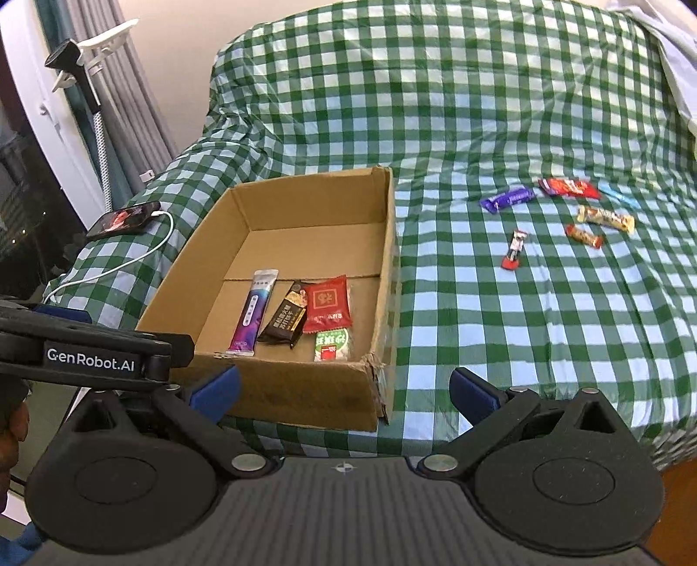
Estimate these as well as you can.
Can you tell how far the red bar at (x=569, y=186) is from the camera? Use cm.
54.9

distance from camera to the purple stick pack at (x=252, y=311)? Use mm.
444

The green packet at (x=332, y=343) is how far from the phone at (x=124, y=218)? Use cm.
43.1

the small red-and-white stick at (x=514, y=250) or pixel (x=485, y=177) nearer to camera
small red-and-white stick at (x=514, y=250)

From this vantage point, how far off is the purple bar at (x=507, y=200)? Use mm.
547

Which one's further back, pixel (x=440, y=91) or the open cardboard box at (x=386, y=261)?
pixel (x=440, y=91)

